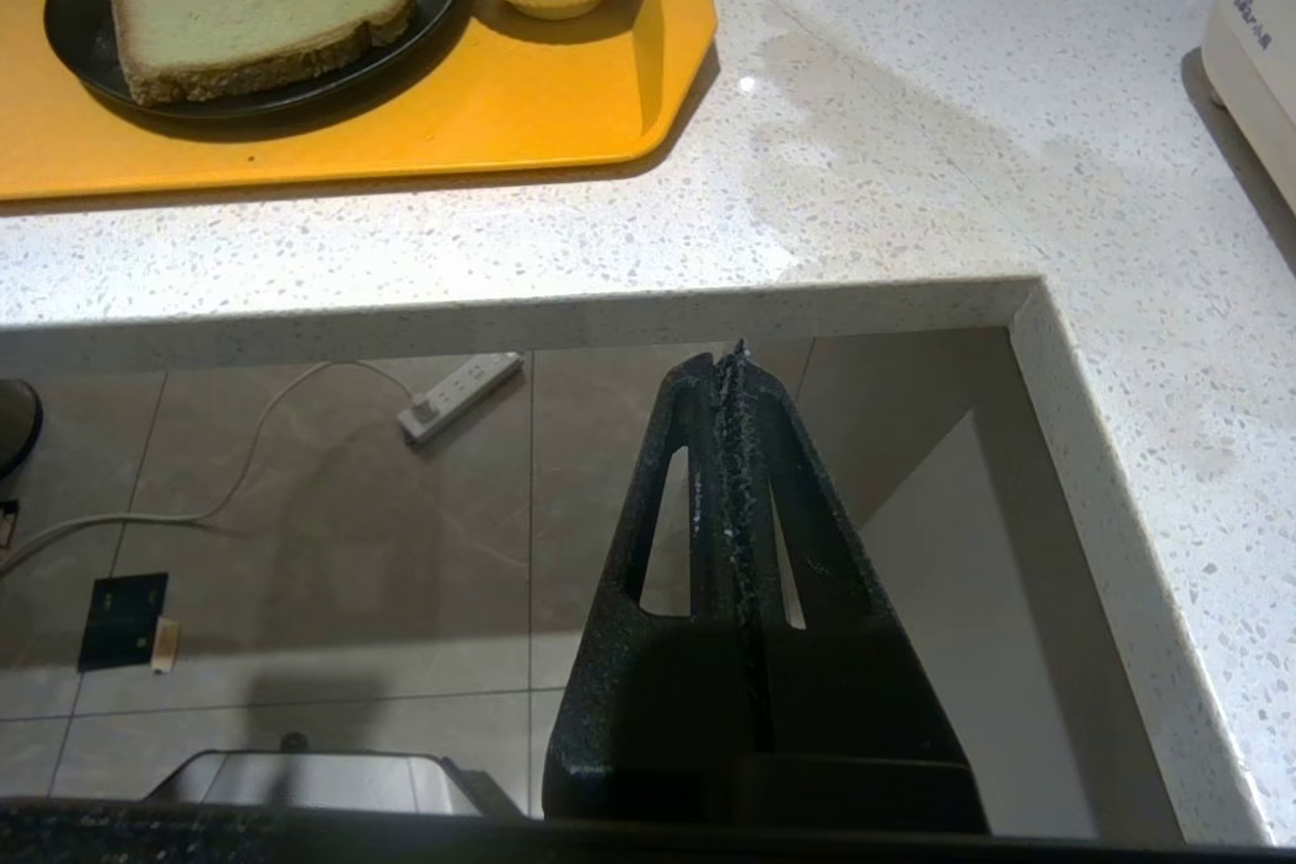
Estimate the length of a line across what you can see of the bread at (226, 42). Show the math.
Physical size ≈ 12.6 cm
Opposite edges: (117, 42), (391, 42)
Apparent size = 391 - 117 = 274 px
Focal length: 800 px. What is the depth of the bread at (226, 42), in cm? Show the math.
Distance from the camera = focal length * physical size / apparent size = 800 * 12.6 / 274 = 36.8 cm
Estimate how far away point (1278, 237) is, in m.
0.343
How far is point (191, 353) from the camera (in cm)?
35.0
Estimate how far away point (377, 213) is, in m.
0.359
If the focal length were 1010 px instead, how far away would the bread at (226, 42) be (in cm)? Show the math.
Distance from the camera = focal length * physical size / apparent size = 1010 * 12.6 / 274 = 46.4 cm
